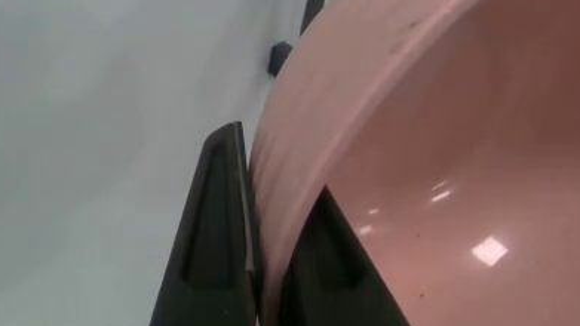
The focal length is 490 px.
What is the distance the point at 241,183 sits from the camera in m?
0.09

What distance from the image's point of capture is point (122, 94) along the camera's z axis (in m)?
0.23

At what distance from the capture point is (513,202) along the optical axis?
0.17m

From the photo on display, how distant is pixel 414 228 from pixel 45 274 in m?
0.23

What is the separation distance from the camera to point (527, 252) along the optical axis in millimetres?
166

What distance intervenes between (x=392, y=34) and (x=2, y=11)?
16.0cm

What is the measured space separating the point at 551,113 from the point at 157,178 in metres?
0.21

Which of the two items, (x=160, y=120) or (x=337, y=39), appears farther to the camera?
(x=160, y=120)

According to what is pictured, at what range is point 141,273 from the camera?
1.167ft

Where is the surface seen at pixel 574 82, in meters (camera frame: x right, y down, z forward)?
(0.080, -0.023, 0.150)

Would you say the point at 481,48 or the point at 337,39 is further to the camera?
the point at 481,48

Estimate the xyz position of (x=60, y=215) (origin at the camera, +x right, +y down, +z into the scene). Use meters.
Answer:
(-0.130, 0.030, 0.258)

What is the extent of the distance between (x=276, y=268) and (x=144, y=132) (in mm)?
203

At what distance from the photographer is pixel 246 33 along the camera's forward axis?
0.881ft

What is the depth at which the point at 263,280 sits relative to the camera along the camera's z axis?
7.9cm

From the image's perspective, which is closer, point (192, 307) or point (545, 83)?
point (192, 307)

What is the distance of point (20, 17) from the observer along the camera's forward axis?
0.571 feet

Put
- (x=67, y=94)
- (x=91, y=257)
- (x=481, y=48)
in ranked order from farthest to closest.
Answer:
(x=91, y=257) → (x=67, y=94) → (x=481, y=48)

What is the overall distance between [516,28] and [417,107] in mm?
32

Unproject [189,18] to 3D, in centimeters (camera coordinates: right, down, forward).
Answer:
(-5.0, -7.1, 23.3)

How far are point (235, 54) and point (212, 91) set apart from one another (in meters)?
0.03

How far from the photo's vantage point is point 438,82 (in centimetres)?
14.4

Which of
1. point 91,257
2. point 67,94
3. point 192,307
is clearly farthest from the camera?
point 91,257
